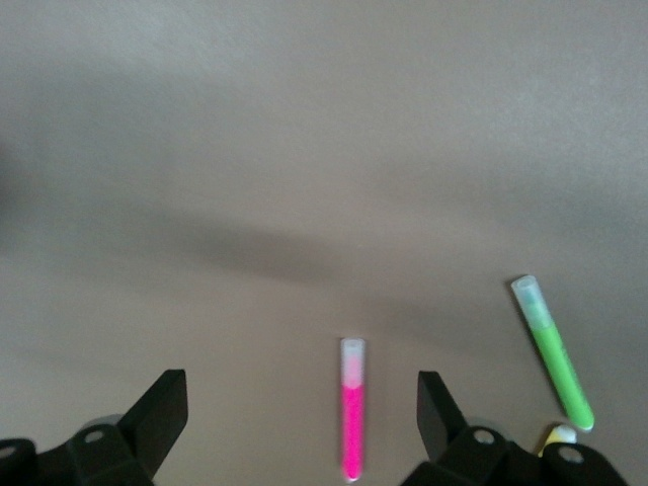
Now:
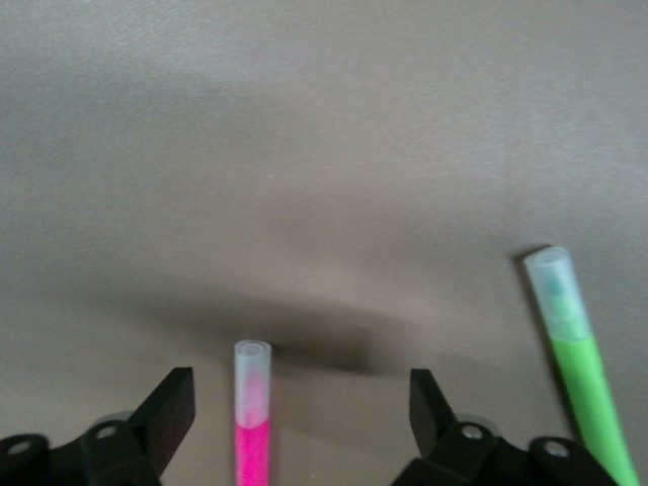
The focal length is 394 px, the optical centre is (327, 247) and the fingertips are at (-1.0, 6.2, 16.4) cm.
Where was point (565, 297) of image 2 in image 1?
[536, 304]
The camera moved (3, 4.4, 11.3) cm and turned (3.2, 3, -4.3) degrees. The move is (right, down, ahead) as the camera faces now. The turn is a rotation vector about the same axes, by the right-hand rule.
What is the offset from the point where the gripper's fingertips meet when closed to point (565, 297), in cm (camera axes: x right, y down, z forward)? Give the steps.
Same point in image 1: (536, 304)
Lens distortion: small
Corrected for the turn = (536, 304) rotated by (-3.2, -3, 4.3) degrees = (507, 339)
Parallax in x = 507 - 565 = -58 px
Pixels from centre = 507 - 327 = 180 px
Depth = (focal length · move right - pixels from centre · move ahead) / parallax = (394 · 3 - 180 · 11.3) / (-58) = (1182 - 2034) / (-58) = -852 / (-58) = 14.7 cm
Right of the camera = (x - centre x) · depth / focal length = (565 - 327) · 14.7 / 394 = 8.9 cm
Down from the camera = (y - centre y) · depth / focal length = (297 - 247) · 14.7 / 394 = 1.9 cm
From the fingertips = (right, down, depth) - fingertips = (8.9, 1.9, 14.7) - (-1.0, 6.2, 16.4) = (9.9, -4.3, -1.7) cm
Would the fingertips close on that exact spot? no
